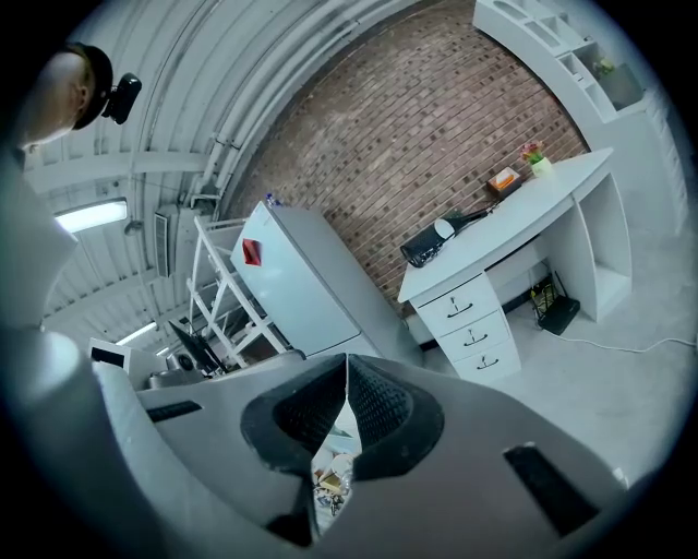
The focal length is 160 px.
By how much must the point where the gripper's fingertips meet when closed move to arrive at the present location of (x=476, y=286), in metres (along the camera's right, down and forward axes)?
(0.490, -0.018, 0.441)

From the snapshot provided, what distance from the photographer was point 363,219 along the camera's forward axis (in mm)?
1170

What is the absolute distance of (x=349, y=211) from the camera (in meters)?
1.184

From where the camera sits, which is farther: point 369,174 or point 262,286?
point 369,174

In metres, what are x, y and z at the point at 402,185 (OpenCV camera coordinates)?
(0.347, -0.617, 0.990)

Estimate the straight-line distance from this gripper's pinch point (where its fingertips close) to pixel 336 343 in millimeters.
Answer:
795

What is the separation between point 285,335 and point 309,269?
1.739 ft

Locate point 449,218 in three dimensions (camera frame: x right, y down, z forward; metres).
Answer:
(0.554, -0.328, 0.815)

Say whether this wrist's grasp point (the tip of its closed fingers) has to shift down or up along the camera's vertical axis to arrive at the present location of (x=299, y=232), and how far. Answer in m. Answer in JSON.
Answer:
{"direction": "up", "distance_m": 0.298}

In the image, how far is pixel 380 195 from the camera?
3.509ft

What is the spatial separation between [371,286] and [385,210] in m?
0.549

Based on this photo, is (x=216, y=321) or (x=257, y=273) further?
(x=216, y=321)

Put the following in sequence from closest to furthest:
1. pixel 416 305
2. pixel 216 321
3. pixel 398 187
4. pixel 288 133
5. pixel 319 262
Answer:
pixel 416 305 < pixel 319 262 < pixel 398 187 < pixel 288 133 < pixel 216 321

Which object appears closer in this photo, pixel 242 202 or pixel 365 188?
pixel 365 188

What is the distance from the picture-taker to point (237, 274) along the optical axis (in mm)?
1022

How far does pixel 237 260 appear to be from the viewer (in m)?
0.924

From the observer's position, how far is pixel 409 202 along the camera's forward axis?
1015mm

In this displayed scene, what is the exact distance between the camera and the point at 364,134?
94.5cm

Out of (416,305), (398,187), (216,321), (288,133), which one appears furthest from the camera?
(216,321)

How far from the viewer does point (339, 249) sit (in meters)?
1.108

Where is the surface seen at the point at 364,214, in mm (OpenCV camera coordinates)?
(101, -458, 1152)

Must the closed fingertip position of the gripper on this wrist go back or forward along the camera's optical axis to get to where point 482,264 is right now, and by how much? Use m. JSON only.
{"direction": "forward", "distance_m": 0.401}

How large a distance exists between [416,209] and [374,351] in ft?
3.002

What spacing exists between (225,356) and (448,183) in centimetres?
302.6

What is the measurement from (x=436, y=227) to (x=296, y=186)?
115.2cm

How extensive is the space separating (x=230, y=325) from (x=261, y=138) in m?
2.719

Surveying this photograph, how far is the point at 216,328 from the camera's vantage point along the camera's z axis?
1.431 metres
